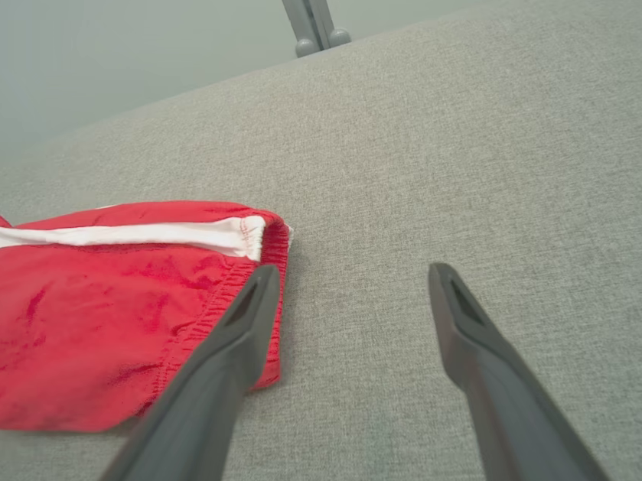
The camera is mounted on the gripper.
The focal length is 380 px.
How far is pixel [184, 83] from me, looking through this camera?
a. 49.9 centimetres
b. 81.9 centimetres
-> b
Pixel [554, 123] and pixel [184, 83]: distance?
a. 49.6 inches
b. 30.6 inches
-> b
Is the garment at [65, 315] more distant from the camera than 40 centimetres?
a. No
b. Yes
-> a
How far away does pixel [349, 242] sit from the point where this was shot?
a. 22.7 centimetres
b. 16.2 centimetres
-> a
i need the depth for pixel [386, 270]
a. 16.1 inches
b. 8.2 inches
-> b
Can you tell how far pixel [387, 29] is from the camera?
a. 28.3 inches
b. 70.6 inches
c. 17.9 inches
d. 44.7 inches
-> a
